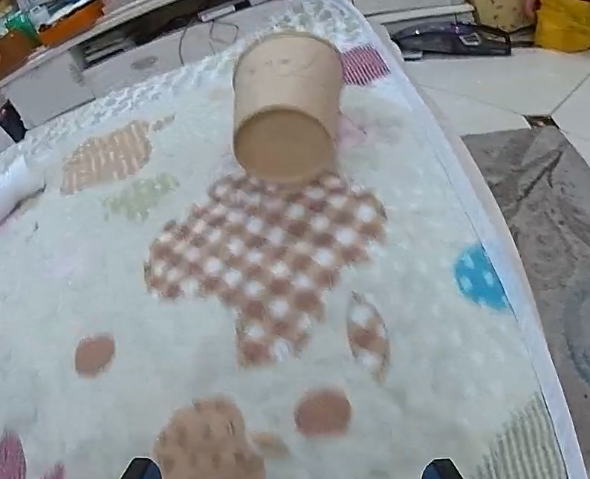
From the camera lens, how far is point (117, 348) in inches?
8.46

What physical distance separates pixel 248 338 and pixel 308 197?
9.3cm

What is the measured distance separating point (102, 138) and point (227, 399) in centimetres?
34.7

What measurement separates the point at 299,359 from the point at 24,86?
6.708 ft

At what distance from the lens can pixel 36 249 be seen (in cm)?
31.2

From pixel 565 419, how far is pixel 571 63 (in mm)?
1699

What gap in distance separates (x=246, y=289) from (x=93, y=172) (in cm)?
23.5

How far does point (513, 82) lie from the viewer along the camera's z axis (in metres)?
1.320

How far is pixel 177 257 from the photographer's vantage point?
0.252 metres

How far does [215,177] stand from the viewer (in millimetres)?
303

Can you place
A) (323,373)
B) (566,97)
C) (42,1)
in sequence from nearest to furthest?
(323,373)
(566,97)
(42,1)

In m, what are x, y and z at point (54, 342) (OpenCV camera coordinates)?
(-0.138, 0.053, 0.232)

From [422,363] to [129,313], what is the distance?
0.152 meters

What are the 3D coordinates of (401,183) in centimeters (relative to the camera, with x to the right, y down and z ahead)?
(5.8, -3.2, 24.7)

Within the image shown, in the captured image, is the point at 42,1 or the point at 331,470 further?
the point at 42,1

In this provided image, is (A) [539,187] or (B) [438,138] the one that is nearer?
(B) [438,138]

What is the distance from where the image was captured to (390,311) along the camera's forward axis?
0.188 m

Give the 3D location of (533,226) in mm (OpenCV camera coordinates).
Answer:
(490, -49, 865)

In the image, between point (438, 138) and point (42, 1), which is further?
point (42, 1)

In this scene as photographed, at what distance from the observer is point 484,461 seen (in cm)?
13.3

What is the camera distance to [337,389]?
0.168m

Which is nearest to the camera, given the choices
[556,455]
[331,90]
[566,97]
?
[556,455]

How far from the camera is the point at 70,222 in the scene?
1.052 feet
